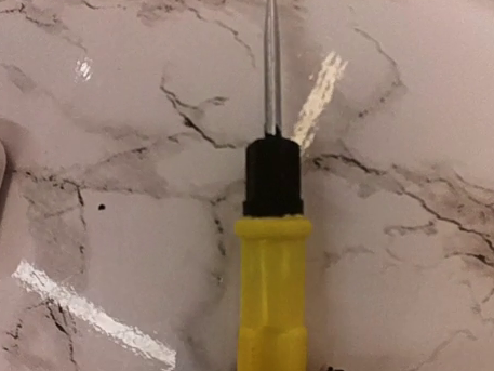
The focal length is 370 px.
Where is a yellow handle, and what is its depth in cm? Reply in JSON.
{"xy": [272, 336], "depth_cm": 8.0}
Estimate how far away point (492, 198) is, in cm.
10.0
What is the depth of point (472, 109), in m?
0.101
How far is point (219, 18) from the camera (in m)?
0.103
